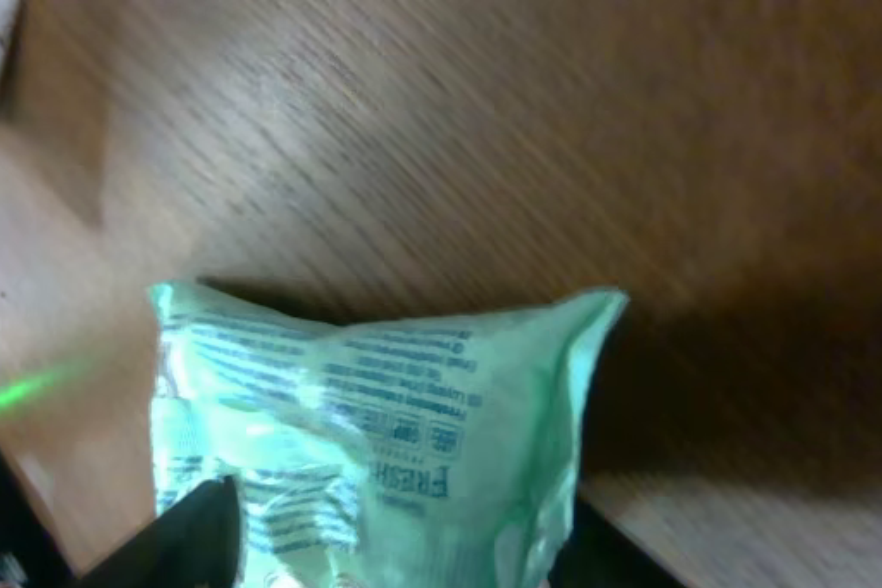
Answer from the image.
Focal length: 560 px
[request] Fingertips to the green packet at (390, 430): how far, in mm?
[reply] 16 mm
